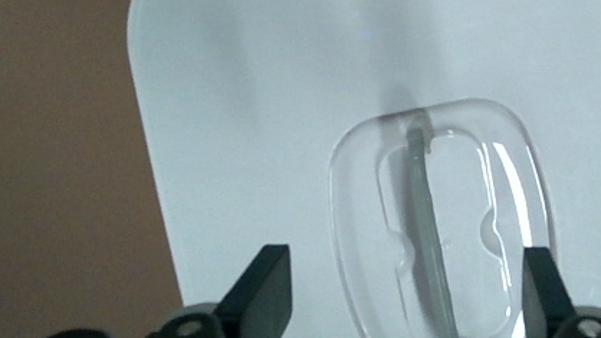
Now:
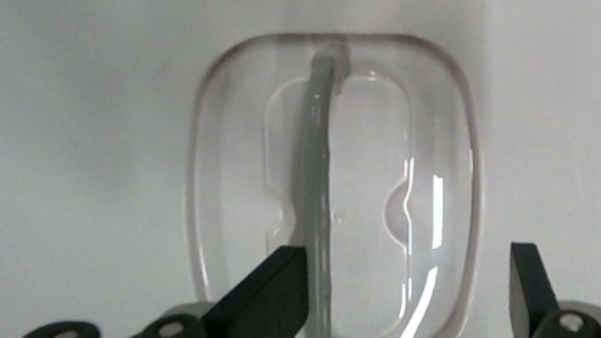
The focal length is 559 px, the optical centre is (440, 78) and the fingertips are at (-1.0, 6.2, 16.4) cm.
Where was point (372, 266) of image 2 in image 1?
[479, 278]
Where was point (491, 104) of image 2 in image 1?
[544, 137]
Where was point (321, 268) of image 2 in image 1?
[441, 284]
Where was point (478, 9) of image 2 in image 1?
[519, 68]
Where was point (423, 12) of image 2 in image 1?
[479, 79]
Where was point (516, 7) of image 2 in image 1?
[548, 60]
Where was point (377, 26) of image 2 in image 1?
[447, 96]
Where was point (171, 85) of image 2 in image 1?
[310, 169]
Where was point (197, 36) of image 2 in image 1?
[322, 130]
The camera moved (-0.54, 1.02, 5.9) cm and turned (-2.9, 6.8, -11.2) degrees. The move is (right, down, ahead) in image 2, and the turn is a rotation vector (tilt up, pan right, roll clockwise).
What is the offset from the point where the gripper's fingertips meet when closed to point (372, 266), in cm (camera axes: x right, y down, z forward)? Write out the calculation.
Same point in image 1: (479, 278)
Lens distortion: small
Corrected for the turn = (479, 278) rotated by (2.9, -6.8, 11.2) degrees = (377, 245)
Shift in y = 245 − 266 = -21 px
Pixels from centre = 245 − 78 = 167 px
Depth = (focal length × move down − pixels from centre × move ahead) / shift = (559 × 1.02 − 167 × 5.9) / (-21) = (570.18 − 985.3) / (-21) = -415.12 / (-21) = 19.8 cm
Right of the camera = (x − centre x) × depth / focal length = (372 − 440) × 19.8 / 559 = -2.4 cm
Down from the camera = (y − centre y) × depth / focal length = (266 − 78) × 19.8 / 559 = 6.7 cm
Offset = (right, down, depth) − fingertips = (-2.4, 6.7, 19.8) − (-1.0, 6.2, 16.4) = (-1.4, 0.5, 3.4) cm
Between the fingers? no
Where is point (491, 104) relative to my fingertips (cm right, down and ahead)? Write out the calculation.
Same point in image 1: (544, 137)
Lens distortion: small
Corrected for the turn = (544, 137) rotated by (2.9, -6.8, 11.2) degrees = (466, 120)
Shift in x = 466 − 491 = -25 px
Pixels from centre = 466 − 440 = 26 px
Depth = (focal length × move right − pixels from centre × move ahead) / shift = (559 × (-0.54) − 26 × 5.9) / (-25) = (-301.86 − 153.4) / (-25) = -455.26 / (-25) = 18.2 cm
Right of the camera = (x − centre x) × depth / focal length = (491 − 440) × 18.2 / 559 = 1.7 cm
Down from the camera = (y − centre y) × depth / focal length = (104 − 78) × 18.2 / 559 = 0.8 cm
Offset = (right, down, depth) − fingertips = (1.7, 0.8, 18.2) − (-1.0, 6.2, 16.4) = (2.7, -5.4, 1.8) cm
Between the fingers? no
